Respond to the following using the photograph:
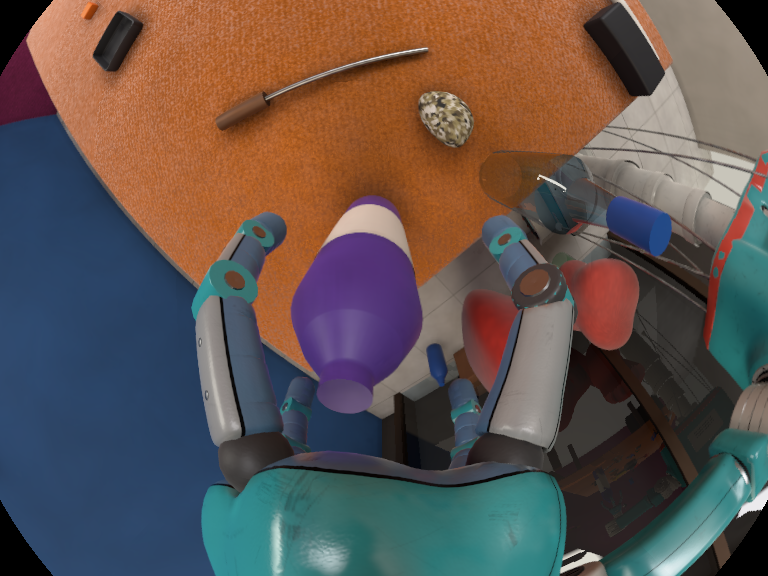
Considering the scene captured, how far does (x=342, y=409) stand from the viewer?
3.92 inches

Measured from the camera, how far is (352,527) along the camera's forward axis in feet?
0.068

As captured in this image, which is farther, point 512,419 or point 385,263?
point 385,263

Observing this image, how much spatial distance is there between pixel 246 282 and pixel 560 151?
396 mm

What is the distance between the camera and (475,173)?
29.7 cm

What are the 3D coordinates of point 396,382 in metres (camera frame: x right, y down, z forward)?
(0.075, 0.570, 1.526)

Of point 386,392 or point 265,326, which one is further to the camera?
point 386,392

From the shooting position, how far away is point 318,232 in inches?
13.18

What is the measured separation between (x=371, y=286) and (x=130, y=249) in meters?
1.585

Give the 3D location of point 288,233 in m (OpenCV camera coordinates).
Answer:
(-0.128, -0.073, 0.334)

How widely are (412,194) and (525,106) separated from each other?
198 mm

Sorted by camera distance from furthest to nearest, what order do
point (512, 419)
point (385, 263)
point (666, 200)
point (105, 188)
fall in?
point (105, 188), point (666, 200), point (385, 263), point (512, 419)

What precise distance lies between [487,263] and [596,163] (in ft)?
2.244

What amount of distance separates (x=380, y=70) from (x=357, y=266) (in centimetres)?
27.1

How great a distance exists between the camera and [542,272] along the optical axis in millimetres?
58

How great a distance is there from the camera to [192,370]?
929mm

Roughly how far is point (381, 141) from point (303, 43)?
170mm

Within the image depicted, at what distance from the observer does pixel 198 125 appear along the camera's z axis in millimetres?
252

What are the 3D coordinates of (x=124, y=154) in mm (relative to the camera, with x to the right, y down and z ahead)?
(-442, -227, 250)

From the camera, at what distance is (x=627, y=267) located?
1.735 feet

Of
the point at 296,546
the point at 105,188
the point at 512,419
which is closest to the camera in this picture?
the point at 296,546

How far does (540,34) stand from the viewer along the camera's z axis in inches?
7.49

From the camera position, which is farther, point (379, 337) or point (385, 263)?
point (385, 263)
